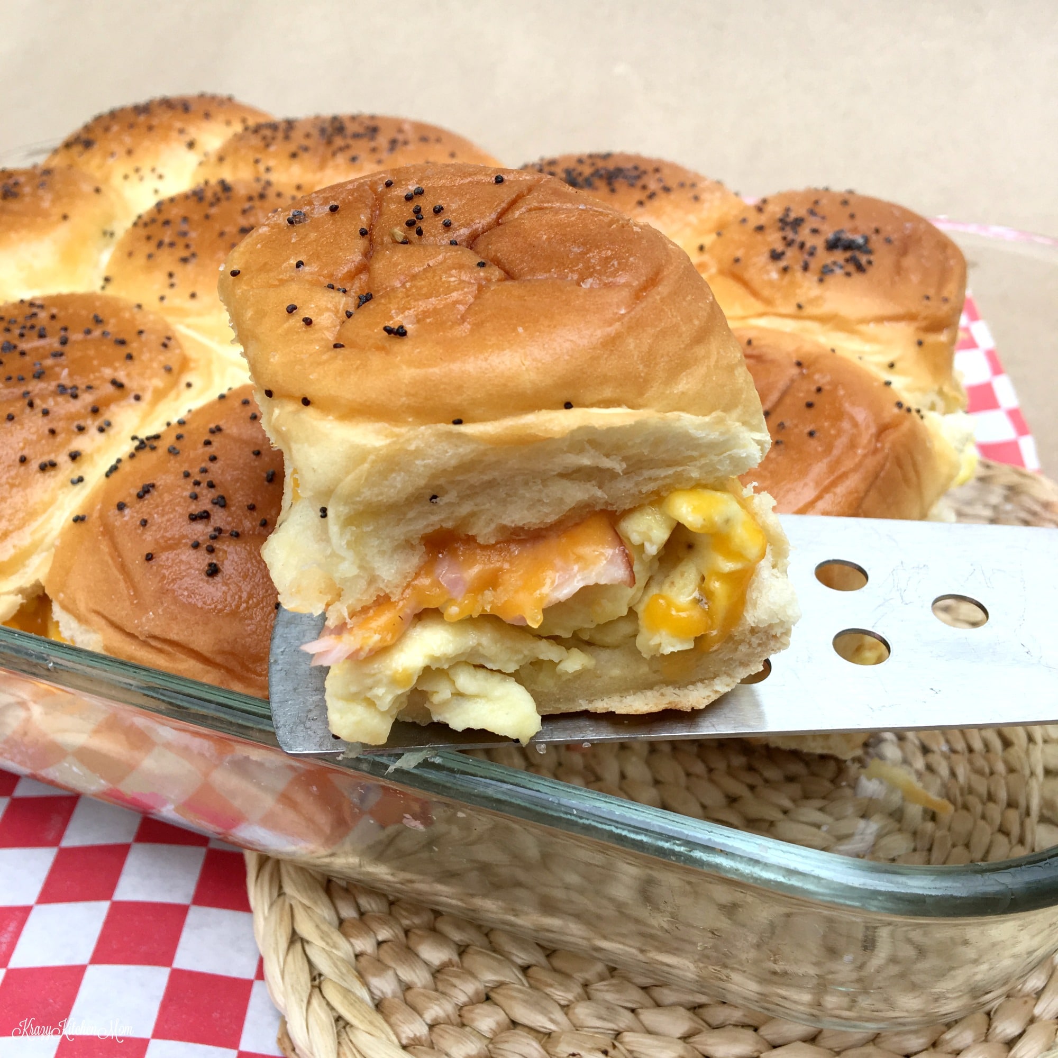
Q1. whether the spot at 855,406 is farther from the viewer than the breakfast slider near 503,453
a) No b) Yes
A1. b

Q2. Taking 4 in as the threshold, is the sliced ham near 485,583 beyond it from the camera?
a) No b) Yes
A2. b

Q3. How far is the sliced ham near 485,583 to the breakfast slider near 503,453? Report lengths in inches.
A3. 0.7 in

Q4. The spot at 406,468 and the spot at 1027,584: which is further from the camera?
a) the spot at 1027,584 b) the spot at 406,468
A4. a

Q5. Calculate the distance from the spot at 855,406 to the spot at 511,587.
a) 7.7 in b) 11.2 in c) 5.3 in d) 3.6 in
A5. d

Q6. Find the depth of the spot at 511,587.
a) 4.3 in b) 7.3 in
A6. b

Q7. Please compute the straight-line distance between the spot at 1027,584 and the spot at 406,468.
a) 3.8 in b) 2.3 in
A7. a

